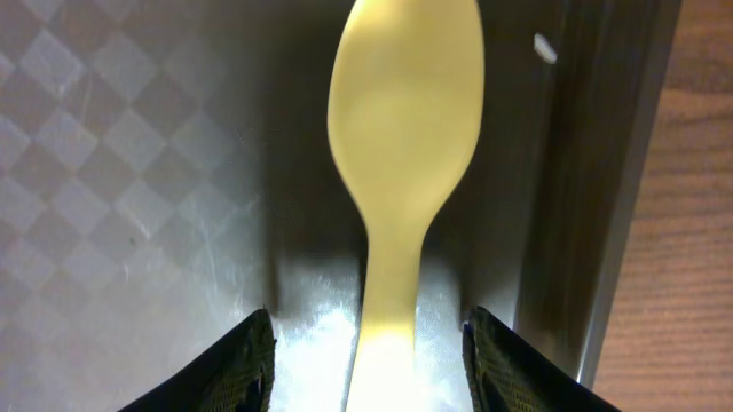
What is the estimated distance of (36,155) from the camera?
9.6 centimetres

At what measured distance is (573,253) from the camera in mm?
99

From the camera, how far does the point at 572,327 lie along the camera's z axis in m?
0.104

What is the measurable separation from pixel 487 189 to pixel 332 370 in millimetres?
69

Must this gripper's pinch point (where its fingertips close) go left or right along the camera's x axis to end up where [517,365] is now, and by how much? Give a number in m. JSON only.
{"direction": "right", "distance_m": 0.028}

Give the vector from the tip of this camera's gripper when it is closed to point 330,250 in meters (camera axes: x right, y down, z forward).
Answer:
(-0.009, -0.023, 0.005)

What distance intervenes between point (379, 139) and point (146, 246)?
0.072 metres

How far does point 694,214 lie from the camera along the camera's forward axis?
9.5cm

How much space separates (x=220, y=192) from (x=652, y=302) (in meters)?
0.122

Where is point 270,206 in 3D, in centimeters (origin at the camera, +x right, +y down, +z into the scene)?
(-2.4, 0.1, 9.8)

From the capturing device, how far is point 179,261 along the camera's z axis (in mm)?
103

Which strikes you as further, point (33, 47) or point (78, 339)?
point (78, 339)

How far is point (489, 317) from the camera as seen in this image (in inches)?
3.43

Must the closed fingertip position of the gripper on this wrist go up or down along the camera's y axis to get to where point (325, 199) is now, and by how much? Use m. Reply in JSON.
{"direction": "up", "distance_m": 0.036}

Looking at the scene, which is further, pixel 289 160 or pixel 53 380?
pixel 53 380

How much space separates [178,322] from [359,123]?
79 millimetres

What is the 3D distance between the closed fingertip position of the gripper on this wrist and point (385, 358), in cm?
0.9

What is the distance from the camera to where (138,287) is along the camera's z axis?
105 mm

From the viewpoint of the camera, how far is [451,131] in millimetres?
80

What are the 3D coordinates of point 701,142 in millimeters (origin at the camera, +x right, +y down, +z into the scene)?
(84, -15, 91)

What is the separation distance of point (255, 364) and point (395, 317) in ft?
0.121

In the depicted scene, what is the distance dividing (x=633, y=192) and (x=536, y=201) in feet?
0.082

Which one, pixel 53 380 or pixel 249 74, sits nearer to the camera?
pixel 249 74

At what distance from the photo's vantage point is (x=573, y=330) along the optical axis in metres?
0.104

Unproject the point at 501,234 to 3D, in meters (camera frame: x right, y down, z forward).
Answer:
(0.036, 0.008, 0.098)
